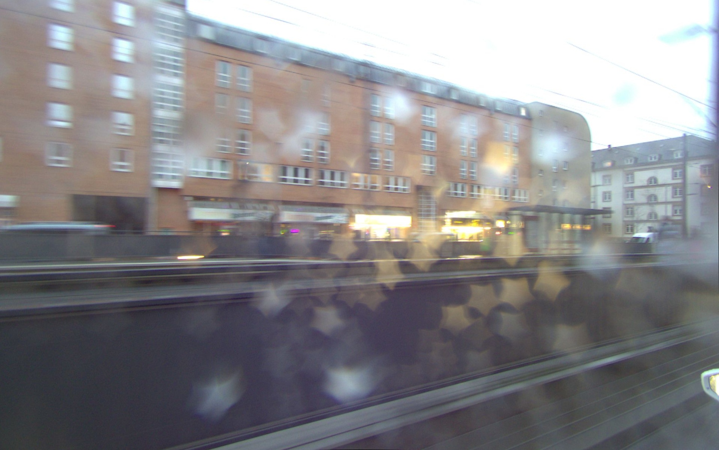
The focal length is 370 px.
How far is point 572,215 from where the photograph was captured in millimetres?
24046

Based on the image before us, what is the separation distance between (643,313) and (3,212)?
3505cm

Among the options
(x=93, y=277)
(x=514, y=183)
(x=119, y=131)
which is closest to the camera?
(x=93, y=277)

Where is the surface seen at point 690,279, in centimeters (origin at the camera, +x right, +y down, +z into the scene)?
(419, 63, 470)

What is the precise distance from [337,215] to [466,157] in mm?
19404

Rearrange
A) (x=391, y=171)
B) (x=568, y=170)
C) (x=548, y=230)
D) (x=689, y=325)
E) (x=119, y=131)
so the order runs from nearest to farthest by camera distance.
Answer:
(x=689, y=325)
(x=548, y=230)
(x=119, y=131)
(x=391, y=171)
(x=568, y=170)

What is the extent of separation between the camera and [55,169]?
2680 centimetres

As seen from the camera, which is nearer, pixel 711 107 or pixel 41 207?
pixel 711 107

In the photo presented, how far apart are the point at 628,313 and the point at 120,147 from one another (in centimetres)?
3371

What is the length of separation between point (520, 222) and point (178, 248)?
58.8 feet

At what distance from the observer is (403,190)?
41.5m

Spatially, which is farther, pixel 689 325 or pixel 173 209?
pixel 173 209

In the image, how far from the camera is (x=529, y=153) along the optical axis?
170 ft

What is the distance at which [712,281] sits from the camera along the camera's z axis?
509 centimetres

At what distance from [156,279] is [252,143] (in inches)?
1014

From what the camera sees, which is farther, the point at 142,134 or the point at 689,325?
the point at 142,134

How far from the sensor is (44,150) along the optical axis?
86.9 ft

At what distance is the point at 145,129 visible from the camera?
29539 mm

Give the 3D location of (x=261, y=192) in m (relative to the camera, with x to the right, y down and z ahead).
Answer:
(-9.28, -3.12, 33.96)

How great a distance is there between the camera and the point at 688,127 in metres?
8.43

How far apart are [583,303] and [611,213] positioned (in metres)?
85.7

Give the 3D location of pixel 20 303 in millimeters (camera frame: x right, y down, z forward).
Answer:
(-7875, 1661, 8480)

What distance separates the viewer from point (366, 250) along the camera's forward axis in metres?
16.4
